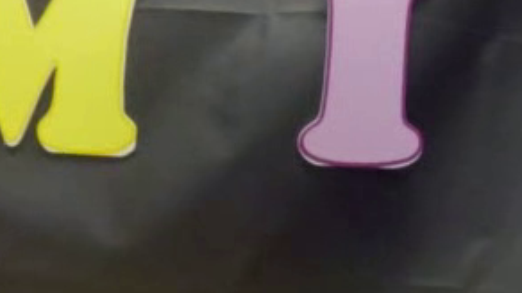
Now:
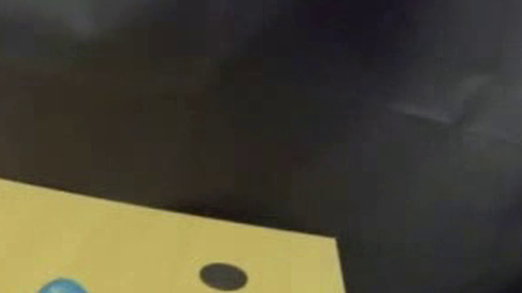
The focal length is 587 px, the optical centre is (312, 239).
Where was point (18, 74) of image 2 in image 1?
[42, 278]
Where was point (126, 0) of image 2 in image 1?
[145, 208]
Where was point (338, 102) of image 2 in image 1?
[359, 284]
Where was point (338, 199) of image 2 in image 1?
out of view
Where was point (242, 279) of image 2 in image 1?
out of view
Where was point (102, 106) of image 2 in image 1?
out of view
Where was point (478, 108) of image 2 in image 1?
[486, 269]
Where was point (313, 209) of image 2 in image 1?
out of view
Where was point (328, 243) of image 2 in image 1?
out of view
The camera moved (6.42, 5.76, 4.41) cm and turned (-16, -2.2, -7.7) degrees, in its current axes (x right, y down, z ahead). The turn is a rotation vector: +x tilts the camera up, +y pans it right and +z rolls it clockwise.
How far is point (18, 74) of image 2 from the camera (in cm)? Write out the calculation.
Match in image 1: (42, 278)
Lens distortion: too large to triangulate
Estimated depth ~ 69.4 cm
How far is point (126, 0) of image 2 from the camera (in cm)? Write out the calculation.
Match in image 1: (145, 208)
Lens distortion: too large to triangulate
Estimated depth ~ 65.2 cm
